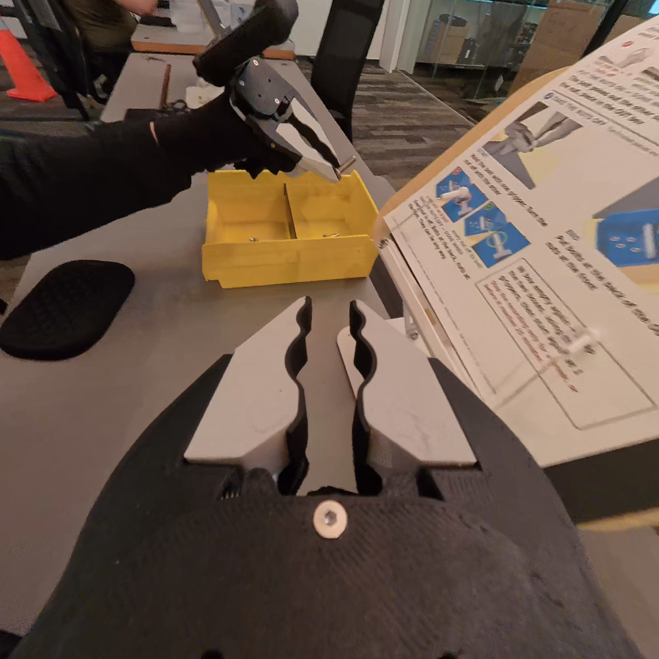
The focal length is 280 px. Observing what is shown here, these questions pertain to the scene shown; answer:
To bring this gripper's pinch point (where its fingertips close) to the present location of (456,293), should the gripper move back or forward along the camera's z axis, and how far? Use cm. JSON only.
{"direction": "forward", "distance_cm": 9.5}

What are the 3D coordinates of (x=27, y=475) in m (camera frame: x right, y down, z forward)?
(-0.325, 0.157, 0.297)

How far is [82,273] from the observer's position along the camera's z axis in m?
0.445

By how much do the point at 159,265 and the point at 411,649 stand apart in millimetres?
581

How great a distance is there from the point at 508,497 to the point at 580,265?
217 mm

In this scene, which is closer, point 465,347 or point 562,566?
point 562,566

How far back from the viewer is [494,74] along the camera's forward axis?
3.570m

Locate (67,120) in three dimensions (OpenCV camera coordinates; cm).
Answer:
(-218.5, -174.7, 230.9)

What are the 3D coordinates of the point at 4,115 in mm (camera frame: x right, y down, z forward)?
(-2653, -1743, 2255)

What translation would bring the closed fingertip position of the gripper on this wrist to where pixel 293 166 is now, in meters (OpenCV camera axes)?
(-0.048, -0.201, 0.213)

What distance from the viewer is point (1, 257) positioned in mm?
344

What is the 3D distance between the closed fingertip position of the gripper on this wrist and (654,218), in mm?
222

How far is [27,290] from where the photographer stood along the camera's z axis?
0.438 meters

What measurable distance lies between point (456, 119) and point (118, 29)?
124.78 inches

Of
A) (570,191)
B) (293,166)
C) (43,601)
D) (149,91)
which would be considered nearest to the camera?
(570,191)

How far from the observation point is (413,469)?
0.206ft

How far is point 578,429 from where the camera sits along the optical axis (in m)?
0.172

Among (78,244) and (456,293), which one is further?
(78,244)

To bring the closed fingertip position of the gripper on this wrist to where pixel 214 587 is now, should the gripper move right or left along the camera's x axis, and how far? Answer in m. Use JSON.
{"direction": "left", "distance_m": 0.018}

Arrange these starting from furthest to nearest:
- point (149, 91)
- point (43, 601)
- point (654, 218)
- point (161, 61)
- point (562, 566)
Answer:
1. point (161, 61)
2. point (149, 91)
3. point (43, 601)
4. point (654, 218)
5. point (562, 566)

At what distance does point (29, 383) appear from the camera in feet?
1.161

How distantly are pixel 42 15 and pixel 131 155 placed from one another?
1719mm

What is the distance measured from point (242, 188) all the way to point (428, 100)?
416.9cm

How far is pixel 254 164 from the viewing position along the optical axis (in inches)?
15.60

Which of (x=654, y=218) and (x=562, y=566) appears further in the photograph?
(x=654, y=218)

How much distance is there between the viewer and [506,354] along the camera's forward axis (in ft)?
0.683

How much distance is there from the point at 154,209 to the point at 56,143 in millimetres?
285
